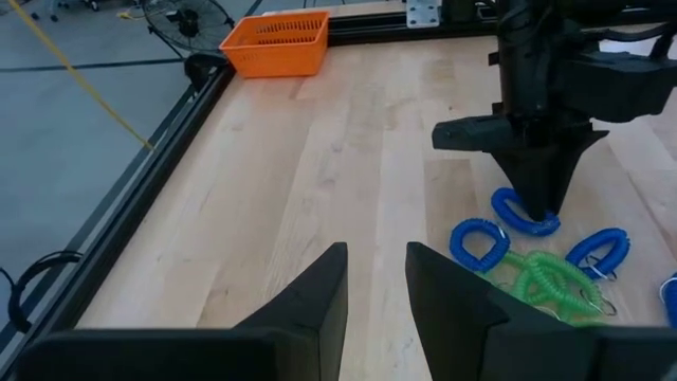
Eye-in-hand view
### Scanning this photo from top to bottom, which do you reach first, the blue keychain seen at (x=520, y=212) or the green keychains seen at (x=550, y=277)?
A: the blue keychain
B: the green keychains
A

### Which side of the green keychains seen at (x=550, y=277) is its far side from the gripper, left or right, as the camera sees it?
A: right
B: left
A

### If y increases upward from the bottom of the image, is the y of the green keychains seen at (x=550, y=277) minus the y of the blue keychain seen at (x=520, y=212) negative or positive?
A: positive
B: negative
B

